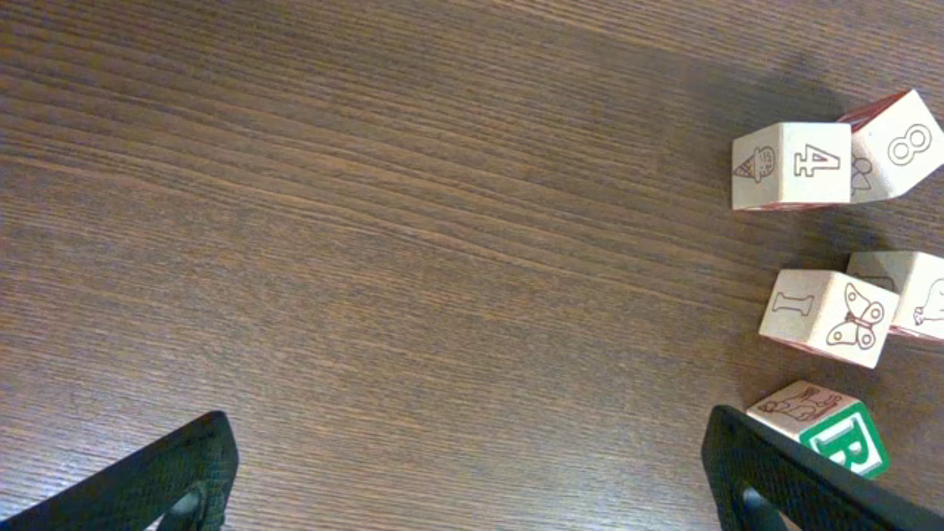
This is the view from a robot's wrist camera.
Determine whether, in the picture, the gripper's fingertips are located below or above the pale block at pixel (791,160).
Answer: Below.
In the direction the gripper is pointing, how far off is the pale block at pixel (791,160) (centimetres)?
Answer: Approx. 10.7 cm.
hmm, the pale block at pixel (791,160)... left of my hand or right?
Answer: Right.
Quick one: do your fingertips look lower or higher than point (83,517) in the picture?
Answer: Higher.
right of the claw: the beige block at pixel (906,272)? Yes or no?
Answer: Yes.
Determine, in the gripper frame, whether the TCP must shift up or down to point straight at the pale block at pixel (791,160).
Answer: Up.
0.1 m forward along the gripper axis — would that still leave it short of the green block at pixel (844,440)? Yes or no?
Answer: No.
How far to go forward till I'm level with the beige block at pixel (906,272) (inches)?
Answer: Approx. 3.8 in.
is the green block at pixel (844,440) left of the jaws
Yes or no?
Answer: No.
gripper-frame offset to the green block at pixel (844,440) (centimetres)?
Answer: Right by 14.2 cm, down by 6.7 cm, forward by 6.3 cm.
